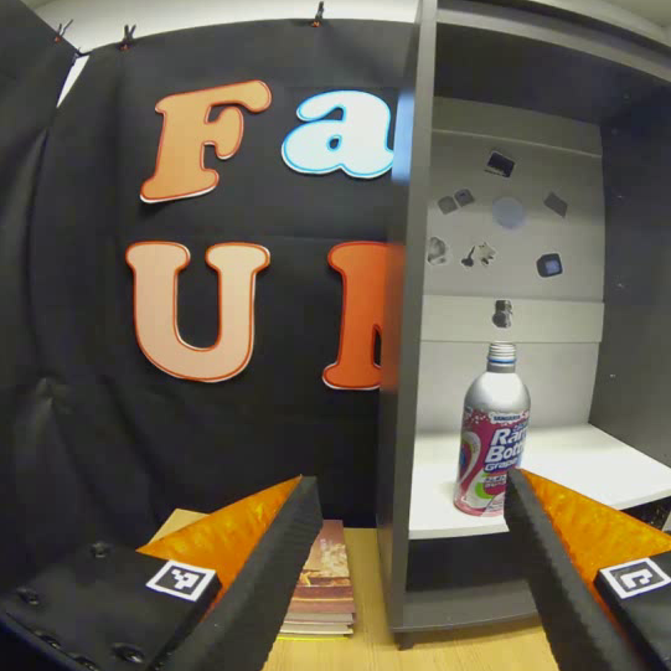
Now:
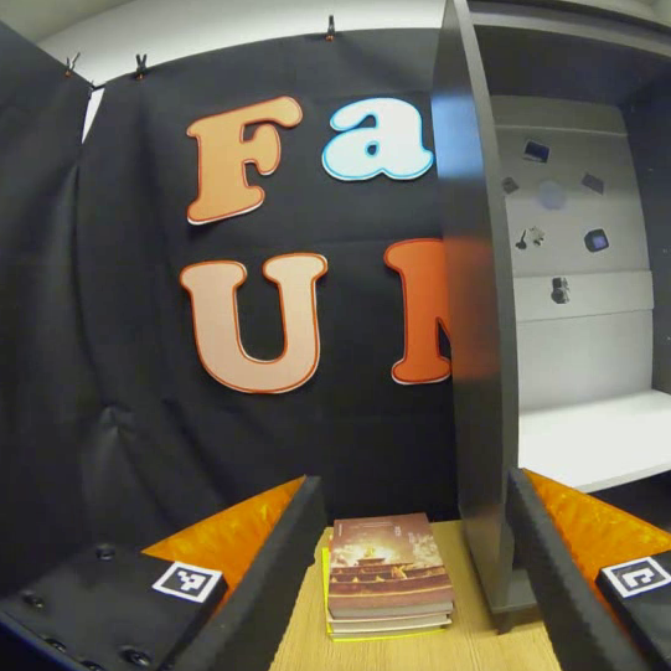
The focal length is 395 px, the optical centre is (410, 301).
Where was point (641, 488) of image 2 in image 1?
hidden
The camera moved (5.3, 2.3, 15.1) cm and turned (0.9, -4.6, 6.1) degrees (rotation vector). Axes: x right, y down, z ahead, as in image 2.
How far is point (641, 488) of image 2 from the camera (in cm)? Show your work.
In image 1: hidden, so can't triangulate
Depth ≈ 14.4 cm
